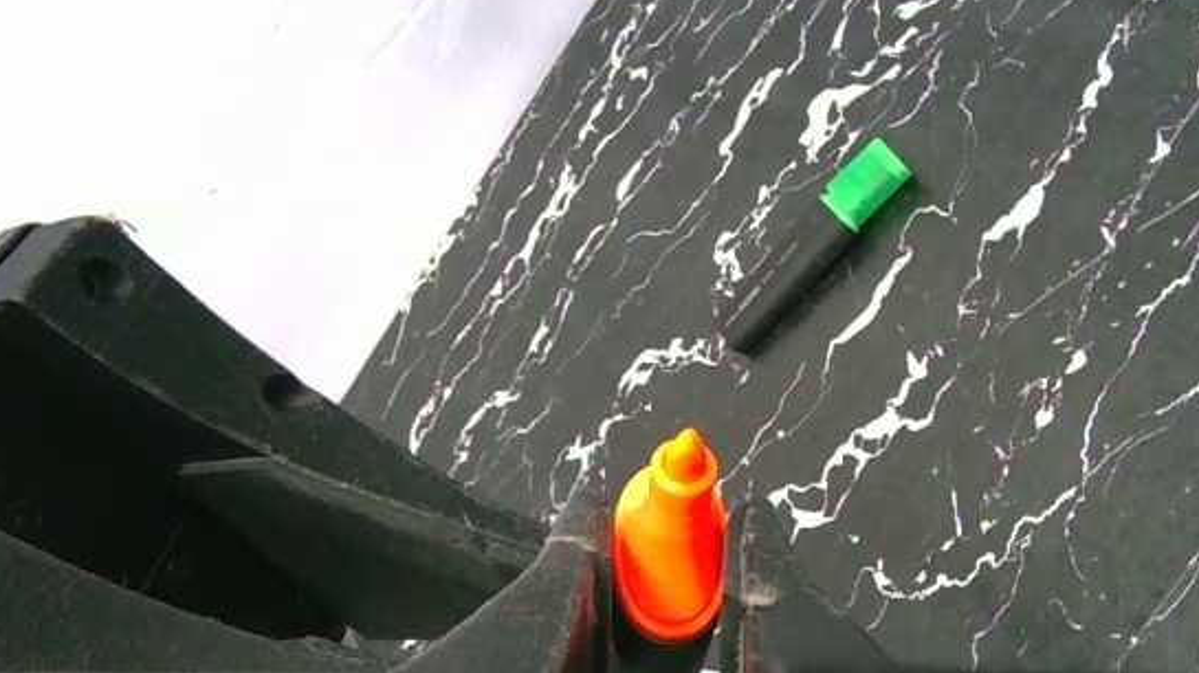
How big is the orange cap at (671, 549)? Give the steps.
Real size ≈ 2.6 cm
Endpoints: (671, 440), (671, 641)
Size in the image = 641 − 440 = 201 px
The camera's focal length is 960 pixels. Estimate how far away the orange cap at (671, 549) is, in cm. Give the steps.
Depth = focal length × real size ÷ size in the image = 960 × 2.6 ÷ 201 = 12.4 cm
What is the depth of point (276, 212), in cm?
60.4
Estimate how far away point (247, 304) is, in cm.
62.0
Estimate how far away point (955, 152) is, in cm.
39.2
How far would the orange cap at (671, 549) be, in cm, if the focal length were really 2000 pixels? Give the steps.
Depth = focal length × real size ÷ size in the image = 2000 × 2.6 ÷ 201 = 25.9 cm
